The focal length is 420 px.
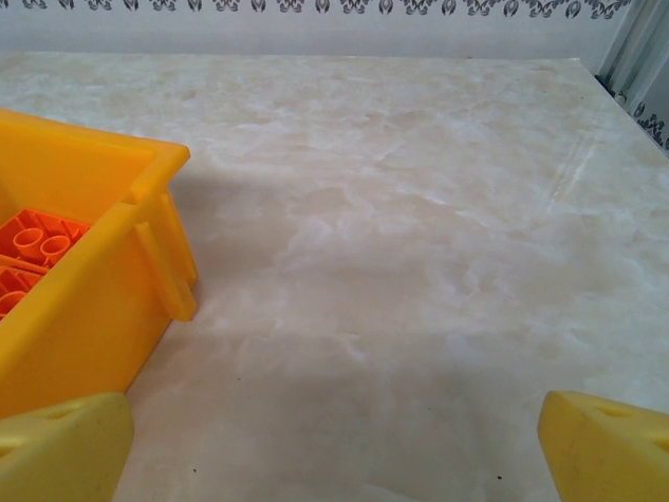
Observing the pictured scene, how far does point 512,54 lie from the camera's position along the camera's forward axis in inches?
16.65

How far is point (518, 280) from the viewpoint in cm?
22.3

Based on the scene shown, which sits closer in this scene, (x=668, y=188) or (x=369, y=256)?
(x=369, y=256)

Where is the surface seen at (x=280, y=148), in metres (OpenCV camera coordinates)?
(-0.039, -0.074, 0.303)

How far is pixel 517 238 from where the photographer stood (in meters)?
0.245

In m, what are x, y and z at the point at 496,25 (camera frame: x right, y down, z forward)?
(0.158, -0.219, 0.404)

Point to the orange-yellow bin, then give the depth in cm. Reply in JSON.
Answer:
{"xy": [81, 304], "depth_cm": 12.8}

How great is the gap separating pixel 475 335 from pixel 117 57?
41.0 centimetres

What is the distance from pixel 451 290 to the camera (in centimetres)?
21.9

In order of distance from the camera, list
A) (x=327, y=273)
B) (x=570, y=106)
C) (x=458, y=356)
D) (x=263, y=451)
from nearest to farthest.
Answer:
(x=263, y=451)
(x=458, y=356)
(x=327, y=273)
(x=570, y=106)

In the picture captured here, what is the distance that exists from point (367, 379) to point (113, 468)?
0.116 m

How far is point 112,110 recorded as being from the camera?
1.098 feet

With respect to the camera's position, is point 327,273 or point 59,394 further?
point 327,273

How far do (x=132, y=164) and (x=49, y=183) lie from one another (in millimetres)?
55

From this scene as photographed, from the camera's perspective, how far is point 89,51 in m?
0.417

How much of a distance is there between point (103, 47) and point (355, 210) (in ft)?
1.118

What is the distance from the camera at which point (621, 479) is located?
0.226 feet

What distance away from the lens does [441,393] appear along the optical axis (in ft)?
0.591
